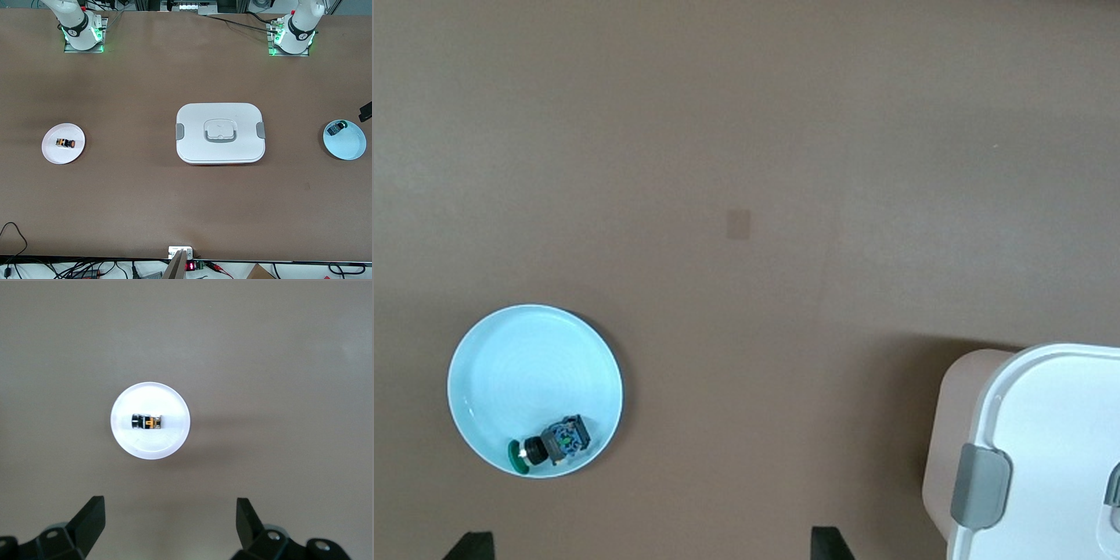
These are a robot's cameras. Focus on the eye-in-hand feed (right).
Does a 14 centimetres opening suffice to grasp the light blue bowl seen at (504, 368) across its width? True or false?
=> false
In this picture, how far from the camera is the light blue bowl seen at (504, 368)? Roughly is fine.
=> 0.57 metres
